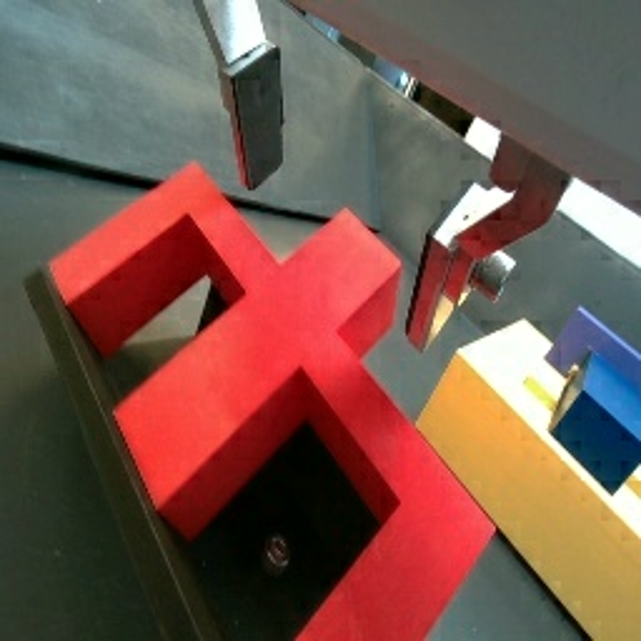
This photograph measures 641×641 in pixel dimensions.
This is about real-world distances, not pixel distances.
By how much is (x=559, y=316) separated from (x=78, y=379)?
51.9 cm

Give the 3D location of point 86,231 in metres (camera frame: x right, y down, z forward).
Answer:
(-0.136, -0.040, 0.233)

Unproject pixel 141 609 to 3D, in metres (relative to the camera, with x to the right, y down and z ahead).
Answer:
(-0.053, 0.066, 0.118)

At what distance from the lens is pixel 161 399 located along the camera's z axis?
121mm

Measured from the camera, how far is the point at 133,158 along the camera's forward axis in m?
0.30

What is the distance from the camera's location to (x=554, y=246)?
47.7cm

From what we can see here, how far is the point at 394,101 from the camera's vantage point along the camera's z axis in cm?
58.8

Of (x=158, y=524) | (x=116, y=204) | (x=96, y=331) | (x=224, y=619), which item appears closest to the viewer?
(x=158, y=524)

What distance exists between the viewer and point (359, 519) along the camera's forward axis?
0.486 ft

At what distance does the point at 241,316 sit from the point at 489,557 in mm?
180

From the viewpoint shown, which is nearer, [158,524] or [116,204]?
[158,524]

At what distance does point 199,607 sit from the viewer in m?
0.10

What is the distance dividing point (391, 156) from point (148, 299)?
1.648 ft

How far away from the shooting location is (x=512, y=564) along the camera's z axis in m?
0.22

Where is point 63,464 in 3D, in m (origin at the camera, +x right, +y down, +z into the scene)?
(-0.087, 0.038, 0.135)

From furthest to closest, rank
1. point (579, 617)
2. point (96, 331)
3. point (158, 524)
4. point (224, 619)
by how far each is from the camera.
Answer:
point (579, 617)
point (96, 331)
point (224, 619)
point (158, 524)

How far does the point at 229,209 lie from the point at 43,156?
0.568 feet

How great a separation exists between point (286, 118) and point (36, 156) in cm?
26.1

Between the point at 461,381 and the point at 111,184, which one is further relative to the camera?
the point at 111,184

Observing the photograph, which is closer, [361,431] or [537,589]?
[361,431]

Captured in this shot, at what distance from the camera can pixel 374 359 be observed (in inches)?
12.22

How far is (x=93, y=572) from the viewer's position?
0.388ft

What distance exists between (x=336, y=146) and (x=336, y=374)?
1.459 ft
